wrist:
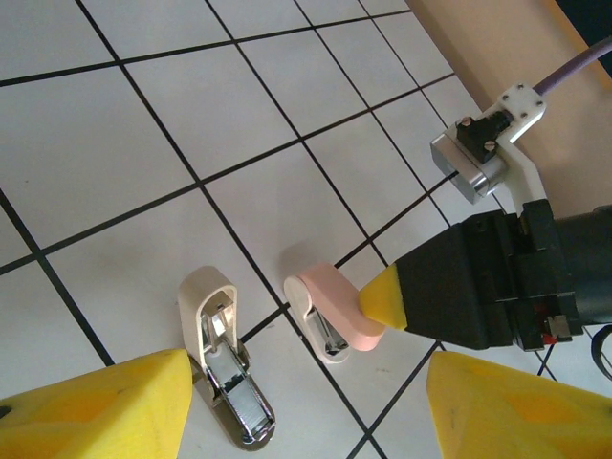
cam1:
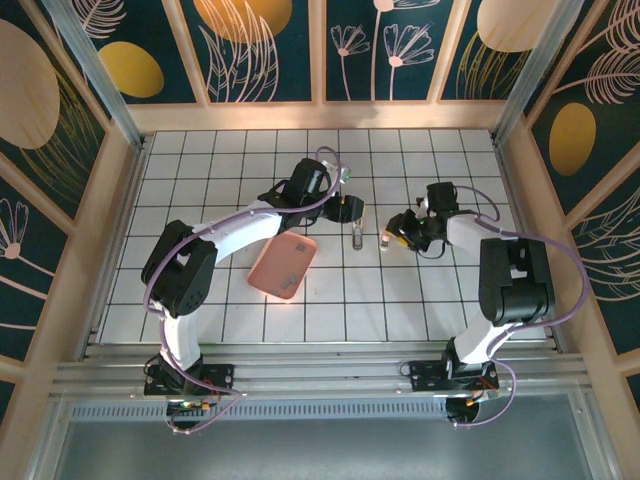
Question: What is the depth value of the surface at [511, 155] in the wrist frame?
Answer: 19.8 centimetres

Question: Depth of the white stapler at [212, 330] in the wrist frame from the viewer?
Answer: 17.6 centimetres

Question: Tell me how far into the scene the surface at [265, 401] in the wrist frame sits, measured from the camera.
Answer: 21.0 centimetres

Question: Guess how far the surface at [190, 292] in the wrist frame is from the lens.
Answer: 16.1 centimetres

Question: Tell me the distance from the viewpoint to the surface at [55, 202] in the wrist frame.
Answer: 20.6 centimetres

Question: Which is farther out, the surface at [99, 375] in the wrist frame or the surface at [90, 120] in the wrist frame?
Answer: The surface at [90, 120] in the wrist frame

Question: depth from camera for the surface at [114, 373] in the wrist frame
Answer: 7.7 centimetres

